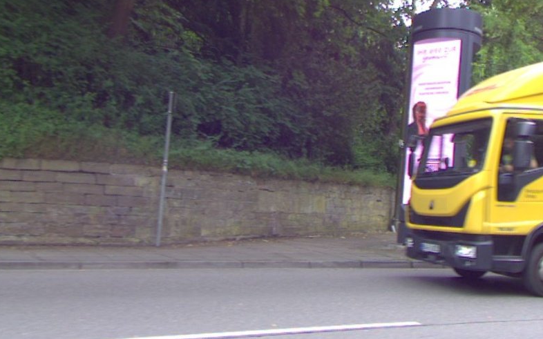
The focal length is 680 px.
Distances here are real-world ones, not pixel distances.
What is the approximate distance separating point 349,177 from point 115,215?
8.32 metres

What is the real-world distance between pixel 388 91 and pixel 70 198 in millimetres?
14916

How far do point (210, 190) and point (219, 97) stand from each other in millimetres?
2411

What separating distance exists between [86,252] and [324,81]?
1012cm

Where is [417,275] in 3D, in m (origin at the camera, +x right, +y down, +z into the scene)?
(2.21, 1.55, 10.41)

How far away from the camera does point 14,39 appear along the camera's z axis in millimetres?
13098

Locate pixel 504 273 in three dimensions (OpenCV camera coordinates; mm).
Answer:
(3760, 1623, 11100)

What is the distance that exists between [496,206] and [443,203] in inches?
49.6

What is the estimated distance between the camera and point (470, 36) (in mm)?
14060

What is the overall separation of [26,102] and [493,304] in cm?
906

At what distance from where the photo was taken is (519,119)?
953 cm

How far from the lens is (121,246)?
11.6 m

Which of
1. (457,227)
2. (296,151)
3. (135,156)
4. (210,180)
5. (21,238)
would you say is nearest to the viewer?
(457,227)

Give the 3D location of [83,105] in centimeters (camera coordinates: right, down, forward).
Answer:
(-367, -118, 1311)

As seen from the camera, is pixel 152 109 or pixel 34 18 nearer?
pixel 34 18

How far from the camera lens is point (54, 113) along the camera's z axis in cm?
1303

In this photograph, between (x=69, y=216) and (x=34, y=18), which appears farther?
(x=34, y=18)

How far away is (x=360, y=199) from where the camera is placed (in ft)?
65.2

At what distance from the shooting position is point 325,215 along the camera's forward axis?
1819 cm

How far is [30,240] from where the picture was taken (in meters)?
12.0

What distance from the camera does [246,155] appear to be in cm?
1557

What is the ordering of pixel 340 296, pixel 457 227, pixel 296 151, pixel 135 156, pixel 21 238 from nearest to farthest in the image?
pixel 340 296 < pixel 457 227 < pixel 21 238 < pixel 135 156 < pixel 296 151

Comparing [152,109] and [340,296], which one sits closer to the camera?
[340,296]
